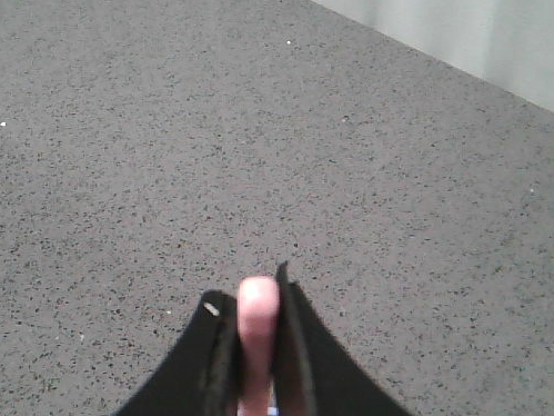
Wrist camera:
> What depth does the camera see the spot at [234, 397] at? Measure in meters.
The depth is 0.103 m.
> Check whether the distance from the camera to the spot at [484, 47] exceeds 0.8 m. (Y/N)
N
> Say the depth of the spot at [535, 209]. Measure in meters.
Depth: 0.441 m.
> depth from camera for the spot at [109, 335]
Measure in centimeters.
The spot at [109, 335] sits about 36.2 cm away.
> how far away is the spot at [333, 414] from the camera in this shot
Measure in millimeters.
Looks like 72 mm.
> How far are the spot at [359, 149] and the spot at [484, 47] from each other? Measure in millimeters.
roughly 166 mm
